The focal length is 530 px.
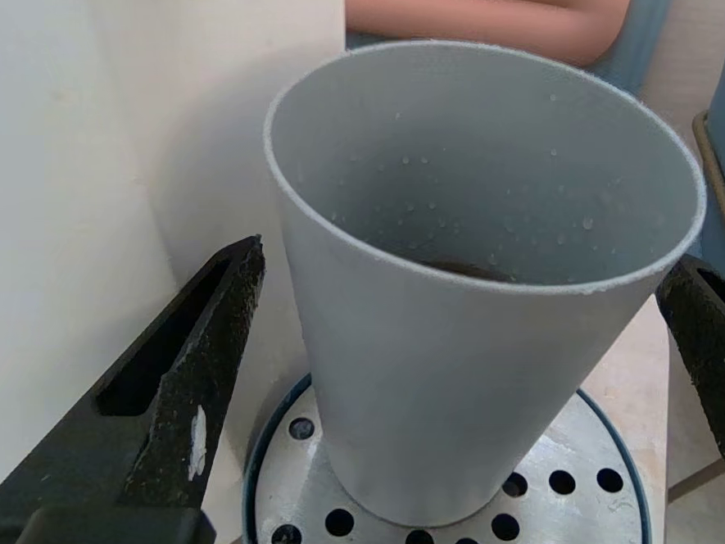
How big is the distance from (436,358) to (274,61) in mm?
77

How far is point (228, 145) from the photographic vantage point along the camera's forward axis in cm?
11.6

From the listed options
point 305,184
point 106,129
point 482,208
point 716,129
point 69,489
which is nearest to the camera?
point 69,489

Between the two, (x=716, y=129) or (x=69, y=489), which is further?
(x=716, y=129)

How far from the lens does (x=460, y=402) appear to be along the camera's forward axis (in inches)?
3.71

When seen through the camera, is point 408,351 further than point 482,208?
No

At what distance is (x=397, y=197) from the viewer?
14.4 centimetres

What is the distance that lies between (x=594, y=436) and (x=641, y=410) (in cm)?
8.1

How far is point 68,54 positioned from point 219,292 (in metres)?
0.05

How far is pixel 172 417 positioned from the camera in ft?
0.28

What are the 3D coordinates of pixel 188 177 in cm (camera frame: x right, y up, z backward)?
(-3.4, 1.9, -10.9)

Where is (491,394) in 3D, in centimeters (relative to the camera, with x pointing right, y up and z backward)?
(2.3, -2.1, -9.2)

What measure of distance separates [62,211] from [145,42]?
3.1cm

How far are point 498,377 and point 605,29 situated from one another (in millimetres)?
926

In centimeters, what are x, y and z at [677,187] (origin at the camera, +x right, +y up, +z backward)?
(5.7, 1.5, -9.2)

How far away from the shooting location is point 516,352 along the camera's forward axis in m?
0.08

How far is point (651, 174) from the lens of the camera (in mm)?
101

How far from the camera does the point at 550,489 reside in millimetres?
168

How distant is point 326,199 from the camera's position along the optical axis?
12.6cm

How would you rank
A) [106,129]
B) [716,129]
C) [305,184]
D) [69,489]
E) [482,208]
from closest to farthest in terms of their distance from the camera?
[69,489] → [106,129] → [305,184] → [482,208] → [716,129]

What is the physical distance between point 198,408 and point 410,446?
45 mm

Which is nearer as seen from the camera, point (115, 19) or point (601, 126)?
point (115, 19)

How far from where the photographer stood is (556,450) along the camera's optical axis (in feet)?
0.59
